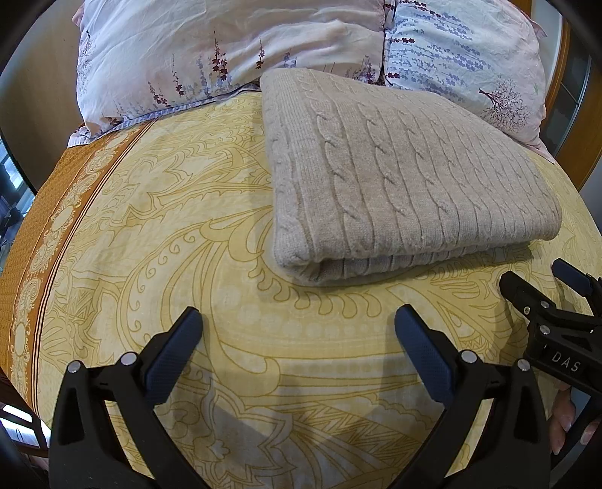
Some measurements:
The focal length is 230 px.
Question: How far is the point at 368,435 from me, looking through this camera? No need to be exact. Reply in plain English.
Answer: Measured from the camera, the point at 368,435 is 8 cm away.

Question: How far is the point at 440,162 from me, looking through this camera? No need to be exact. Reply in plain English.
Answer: Measured from the camera, the point at 440,162 is 12 cm away.

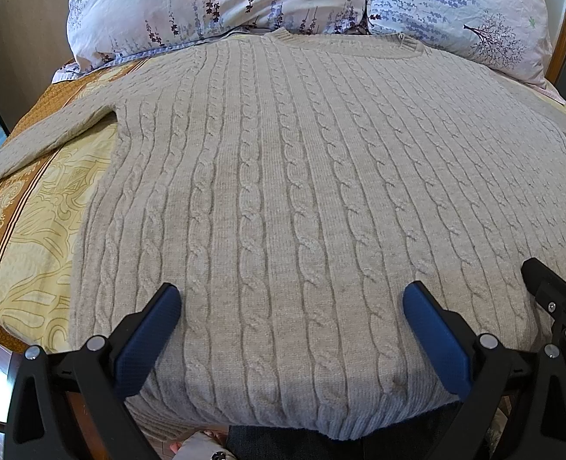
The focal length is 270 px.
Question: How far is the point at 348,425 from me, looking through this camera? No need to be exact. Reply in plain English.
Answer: Measured from the camera, the point at 348,425 is 9 cm away.

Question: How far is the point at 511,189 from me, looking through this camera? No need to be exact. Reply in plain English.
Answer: Measured from the camera, the point at 511,189 is 14 cm away.

